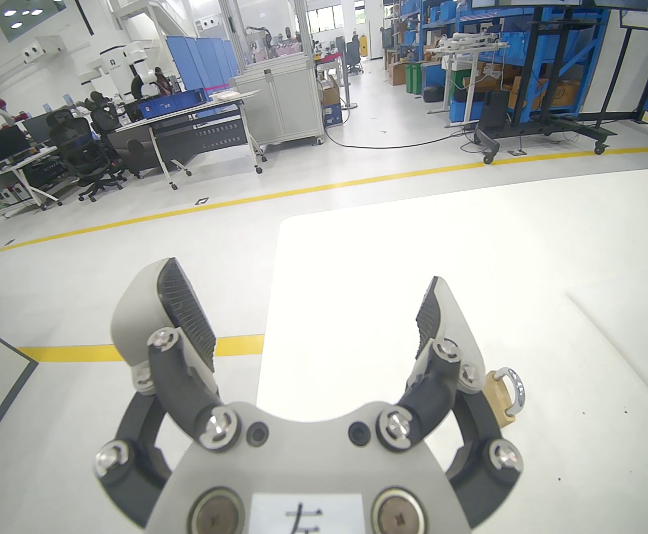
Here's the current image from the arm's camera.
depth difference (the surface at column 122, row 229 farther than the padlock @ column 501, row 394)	2.10 metres
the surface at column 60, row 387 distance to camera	1.17 metres
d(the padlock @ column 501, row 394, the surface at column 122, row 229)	2.99 metres
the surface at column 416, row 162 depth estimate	2.21 metres
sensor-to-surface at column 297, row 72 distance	2.52 metres
